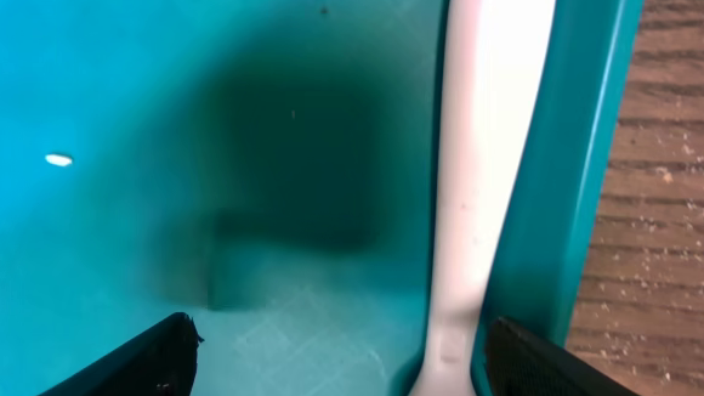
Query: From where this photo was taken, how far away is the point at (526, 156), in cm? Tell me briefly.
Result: The range from the camera to the point at (526, 156) is 9.2 cm.
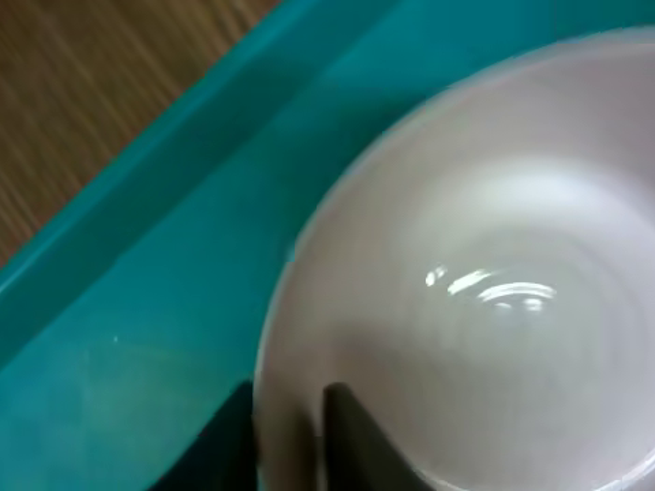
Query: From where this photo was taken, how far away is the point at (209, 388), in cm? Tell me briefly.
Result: The range from the camera to the point at (209, 388) is 12.4 cm.
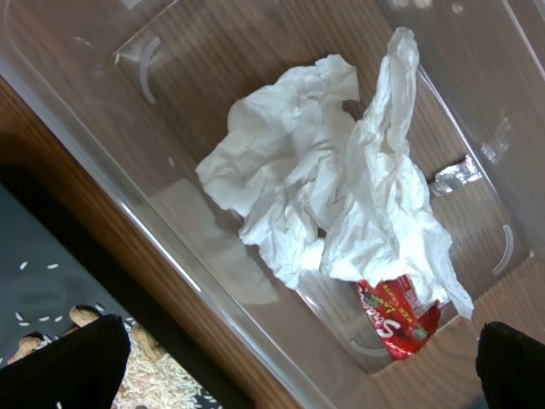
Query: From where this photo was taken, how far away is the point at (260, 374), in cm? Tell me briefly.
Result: The range from the camera to the point at (260, 374) is 27.5 cm.
